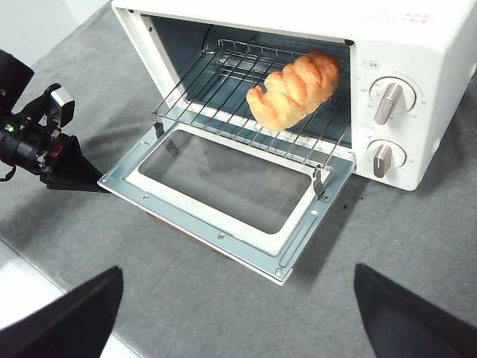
Operator: Break down the path from the hand to the bread into its three gripper-frame parts.
a: right by 7.2cm / down by 4.2cm / forward by 28.8cm
b: left by 7.2cm / down by 4.2cm / forward by 28.8cm
c: left by 7.2cm / up by 4.2cm / forward by 28.8cm
d: right by 7.2cm / up by 4.2cm / forward by 28.8cm
Robot: d: right by 7.2cm / up by 4.2cm / forward by 28.8cm
